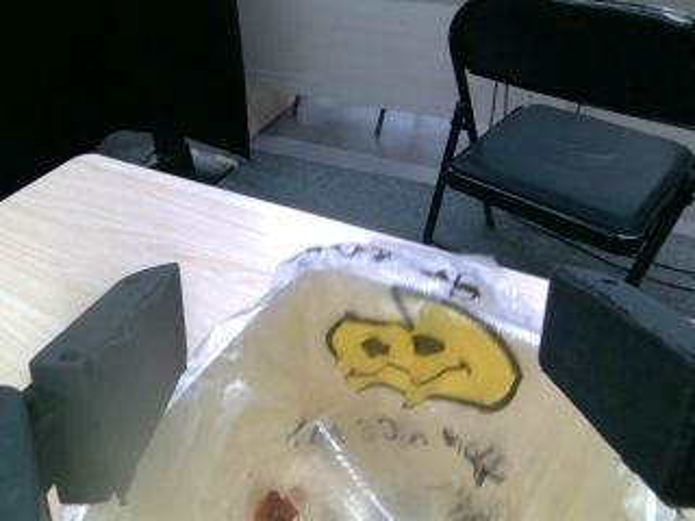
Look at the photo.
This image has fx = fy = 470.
Pixel (131, 176) and pixel (609, 87): which is further from the camera?
a. pixel (131, 176)
b. pixel (609, 87)
-> b.
Pixel (474, 291) and pixel (268, 224): which is further from the camera?
a. pixel (268, 224)
b. pixel (474, 291)
-> a.
Pixel (433, 383) and pixel (85, 207): which is further from the camera?
a. pixel (433, 383)
b. pixel (85, 207)
-> b.
How far into the scene is pixel (27, 218), counting from the camera?
a. 102.9cm
b. 207.1cm
c. 25.4cm
d. 51.1cm
-> d.
